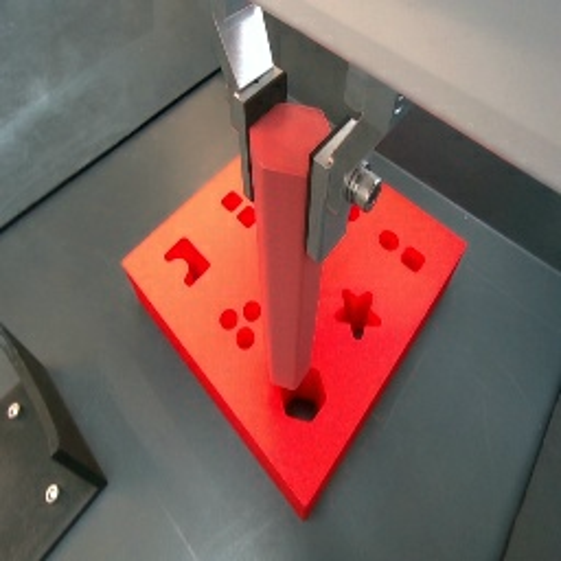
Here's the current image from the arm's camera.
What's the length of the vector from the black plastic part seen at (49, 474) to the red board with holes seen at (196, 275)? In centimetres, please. Around 17.5 centimeters
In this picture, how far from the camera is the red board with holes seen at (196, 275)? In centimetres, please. Around 34.4 centimeters
